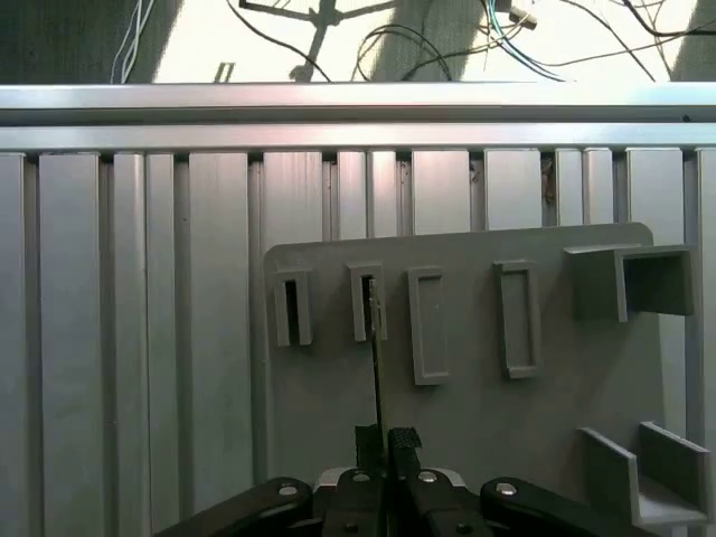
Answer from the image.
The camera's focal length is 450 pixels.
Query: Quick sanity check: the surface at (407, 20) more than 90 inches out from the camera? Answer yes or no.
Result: no
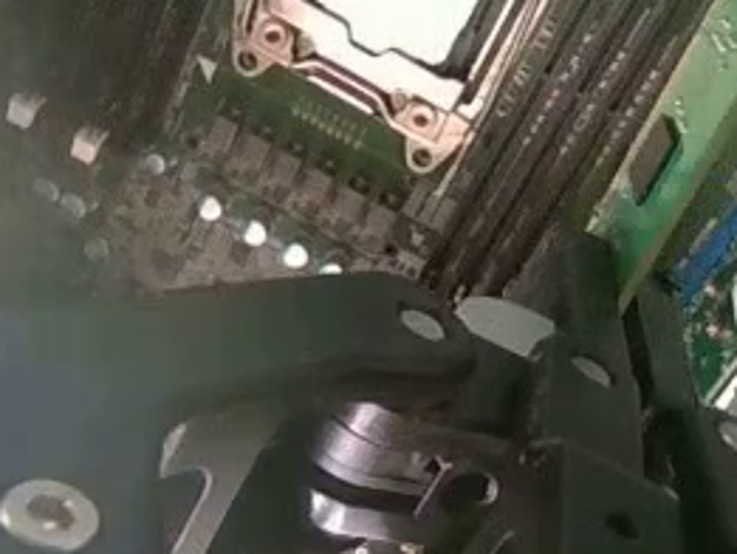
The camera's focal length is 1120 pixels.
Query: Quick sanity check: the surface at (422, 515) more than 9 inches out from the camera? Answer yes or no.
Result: no
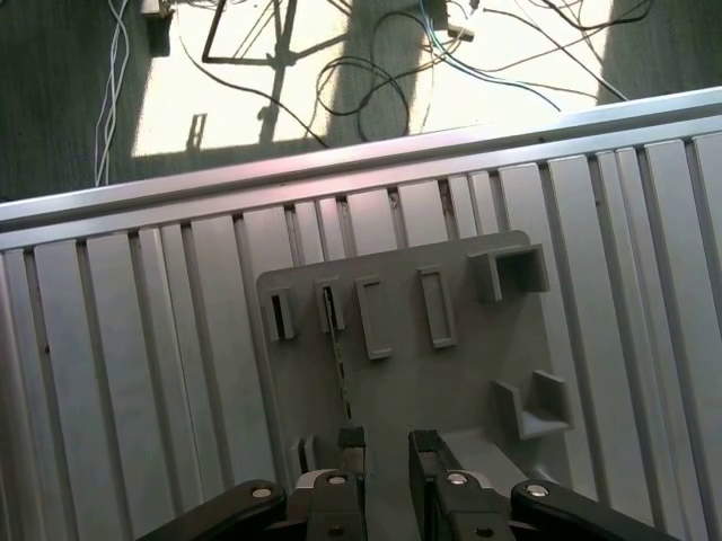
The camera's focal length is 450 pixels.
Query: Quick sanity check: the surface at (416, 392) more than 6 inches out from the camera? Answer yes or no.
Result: yes
